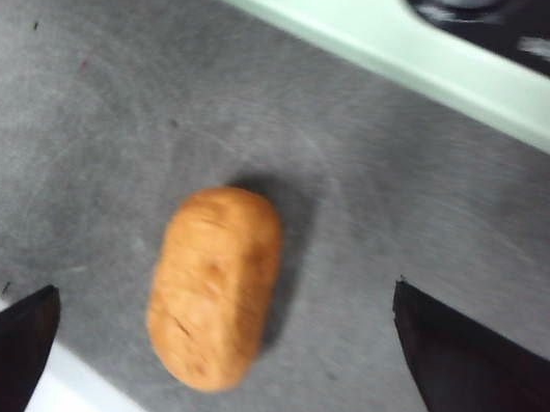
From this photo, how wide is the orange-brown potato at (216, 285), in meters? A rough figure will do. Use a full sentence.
A gripper closing on the orange-brown potato at (216, 285) needs an opening of about 0.05m.
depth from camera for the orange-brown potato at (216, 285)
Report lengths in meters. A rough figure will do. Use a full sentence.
The orange-brown potato at (216, 285) has a depth from the camera of 0.19m.
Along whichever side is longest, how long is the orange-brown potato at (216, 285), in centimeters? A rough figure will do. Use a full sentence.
The overall length of the orange-brown potato at (216, 285) works out to 9cm.
